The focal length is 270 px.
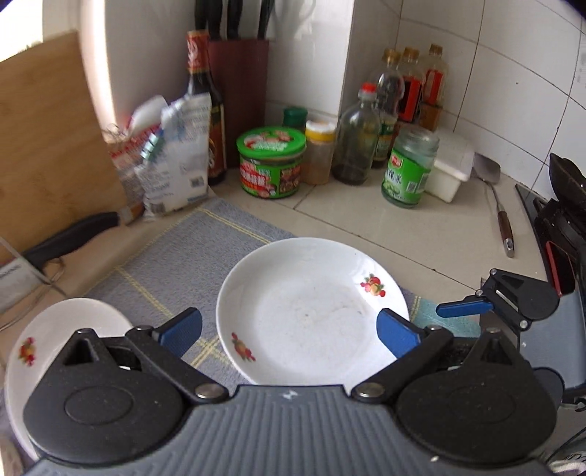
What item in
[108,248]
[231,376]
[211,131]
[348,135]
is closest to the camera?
[231,376]

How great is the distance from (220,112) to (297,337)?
0.317 m

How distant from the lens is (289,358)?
0.762ft

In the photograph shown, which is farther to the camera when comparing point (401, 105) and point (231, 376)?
point (401, 105)

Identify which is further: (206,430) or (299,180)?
(299,180)

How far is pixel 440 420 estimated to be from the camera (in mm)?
43

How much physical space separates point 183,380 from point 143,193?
352 millimetres

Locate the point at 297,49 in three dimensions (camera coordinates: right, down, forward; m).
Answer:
(0.013, -0.326, 0.368)

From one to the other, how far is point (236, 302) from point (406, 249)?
0.786 feet

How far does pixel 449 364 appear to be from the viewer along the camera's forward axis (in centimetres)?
8.0

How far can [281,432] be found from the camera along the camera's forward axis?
4.6cm

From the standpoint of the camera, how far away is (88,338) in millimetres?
74

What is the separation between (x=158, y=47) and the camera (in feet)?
0.989

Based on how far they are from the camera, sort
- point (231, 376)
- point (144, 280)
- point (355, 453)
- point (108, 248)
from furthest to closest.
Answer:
point (108, 248) → point (144, 280) → point (231, 376) → point (355, 453)

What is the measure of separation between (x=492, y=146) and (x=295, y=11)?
67.4cm

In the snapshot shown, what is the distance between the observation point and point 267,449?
4.1 centimetres

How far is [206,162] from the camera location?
364mm

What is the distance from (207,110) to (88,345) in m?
0.336

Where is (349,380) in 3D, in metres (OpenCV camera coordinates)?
(0.052, 0.117, 0.211)

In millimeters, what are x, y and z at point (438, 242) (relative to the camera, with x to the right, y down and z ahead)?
(224, -4, 370)

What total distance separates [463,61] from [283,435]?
0.866m

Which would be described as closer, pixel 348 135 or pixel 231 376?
pixel 231 376

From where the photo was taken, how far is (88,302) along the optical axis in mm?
215
